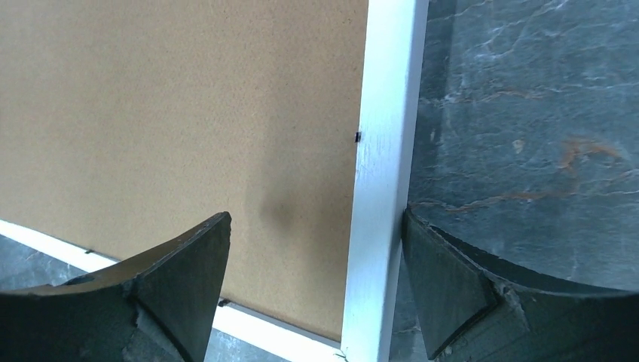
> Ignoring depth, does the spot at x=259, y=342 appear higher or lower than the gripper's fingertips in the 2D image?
lower
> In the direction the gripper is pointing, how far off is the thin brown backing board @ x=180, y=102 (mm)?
70 millimeters
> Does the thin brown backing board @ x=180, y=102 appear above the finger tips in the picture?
yes
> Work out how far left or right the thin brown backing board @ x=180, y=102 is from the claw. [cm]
7.6 centimeters to the left
